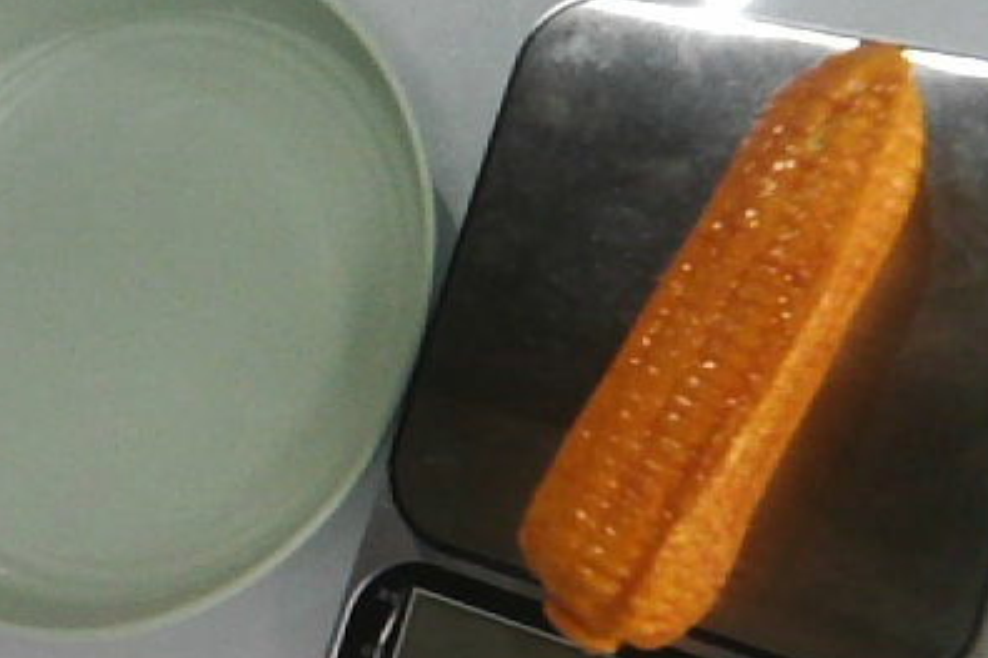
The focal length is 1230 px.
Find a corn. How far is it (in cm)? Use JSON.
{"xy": [654, 486], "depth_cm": 23.8}
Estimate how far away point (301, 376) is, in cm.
34.0
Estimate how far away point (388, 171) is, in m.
0.336
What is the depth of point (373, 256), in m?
0.336
